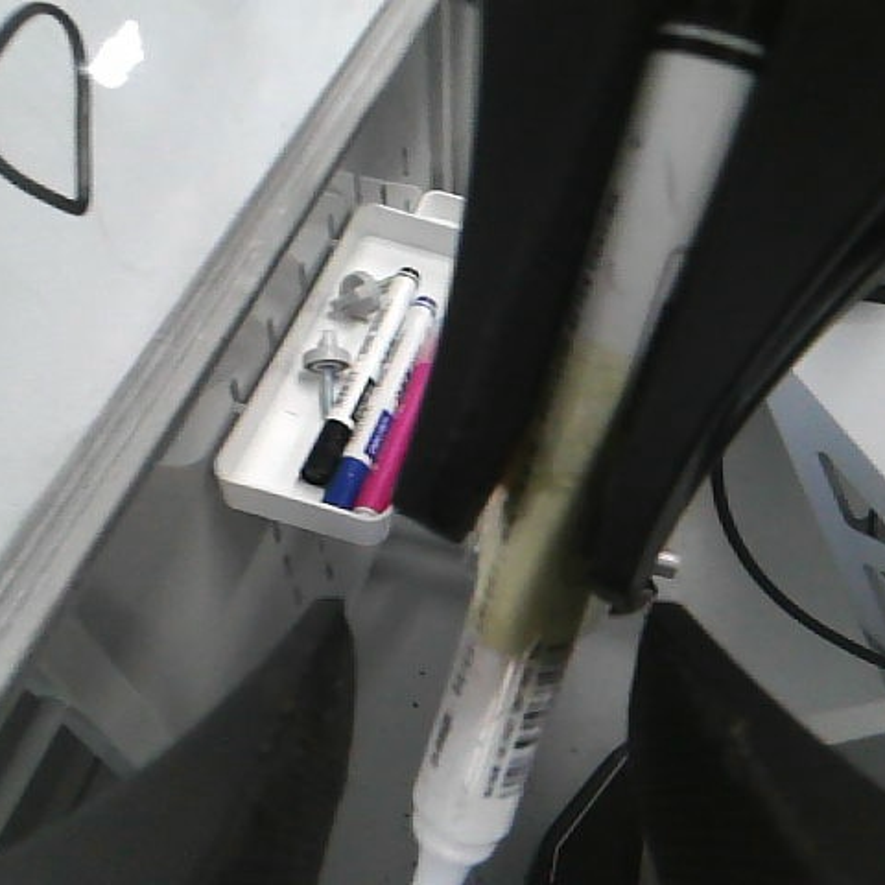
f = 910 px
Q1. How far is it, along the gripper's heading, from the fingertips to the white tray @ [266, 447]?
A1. 31.5 cm from the fingertips.

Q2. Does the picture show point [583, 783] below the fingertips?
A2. Yes.

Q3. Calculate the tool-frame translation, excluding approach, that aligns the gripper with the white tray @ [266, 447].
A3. You'd move 10.8 cm to the left and 10.4 cm down.

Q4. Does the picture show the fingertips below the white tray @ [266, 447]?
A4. Yes.

